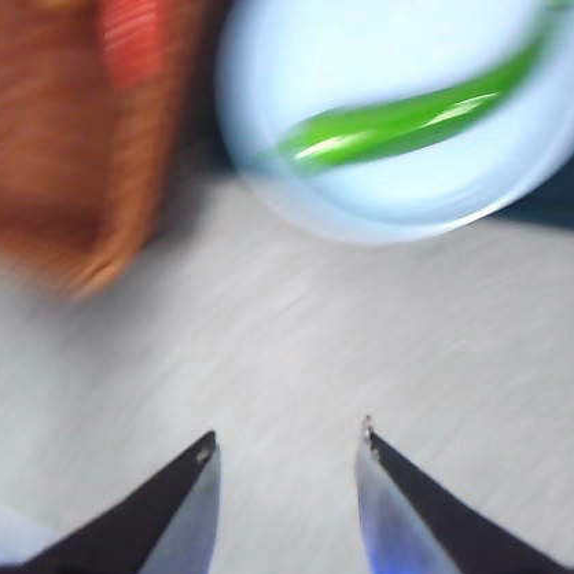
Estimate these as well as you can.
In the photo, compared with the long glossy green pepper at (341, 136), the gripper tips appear lower.
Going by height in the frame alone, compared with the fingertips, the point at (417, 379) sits higher.
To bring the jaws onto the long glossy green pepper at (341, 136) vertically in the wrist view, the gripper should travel 0.047 meters up.
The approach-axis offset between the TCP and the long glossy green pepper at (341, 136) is 0.247 meters.
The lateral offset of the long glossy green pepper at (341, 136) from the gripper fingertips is 0.028 meters to the right.
